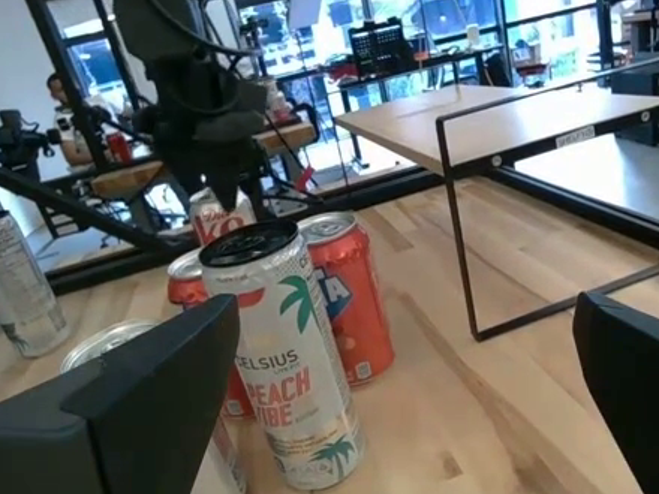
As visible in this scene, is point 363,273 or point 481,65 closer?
point 363,273

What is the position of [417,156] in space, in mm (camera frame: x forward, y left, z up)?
(387, -72, 73)

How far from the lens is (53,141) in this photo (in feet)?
6.994

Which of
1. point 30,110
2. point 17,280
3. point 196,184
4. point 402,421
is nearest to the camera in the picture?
point 402,421

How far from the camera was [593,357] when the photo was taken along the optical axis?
0.326 ft

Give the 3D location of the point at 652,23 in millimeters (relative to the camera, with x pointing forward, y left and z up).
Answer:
(2566, -1832, 1270)

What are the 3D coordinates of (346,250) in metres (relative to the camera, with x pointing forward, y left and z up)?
(0.330, -0.013, -0.002)

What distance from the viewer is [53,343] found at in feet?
1.929

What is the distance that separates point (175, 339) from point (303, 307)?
16.7 centimetres

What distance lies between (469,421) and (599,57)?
11.215 feet

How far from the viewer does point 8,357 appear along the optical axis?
59.7 cm

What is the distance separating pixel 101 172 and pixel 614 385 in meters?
2.326

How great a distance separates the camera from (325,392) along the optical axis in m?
0.270

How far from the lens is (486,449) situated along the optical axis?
0.287 meters

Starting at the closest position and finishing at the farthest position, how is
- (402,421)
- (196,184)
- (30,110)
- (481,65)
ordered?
(402,421) → (196,184) → (481,65) → (30,110)

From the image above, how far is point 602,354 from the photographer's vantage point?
97 millimetres

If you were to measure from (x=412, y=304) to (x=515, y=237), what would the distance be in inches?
6.45

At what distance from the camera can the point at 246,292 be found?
9.22 inches

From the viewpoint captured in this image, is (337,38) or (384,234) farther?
(337,38)

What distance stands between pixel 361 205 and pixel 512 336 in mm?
420

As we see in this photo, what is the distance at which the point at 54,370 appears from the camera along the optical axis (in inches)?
21.07

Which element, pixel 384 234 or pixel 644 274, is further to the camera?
pixel 384 234

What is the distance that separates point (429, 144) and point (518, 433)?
0.228 metres
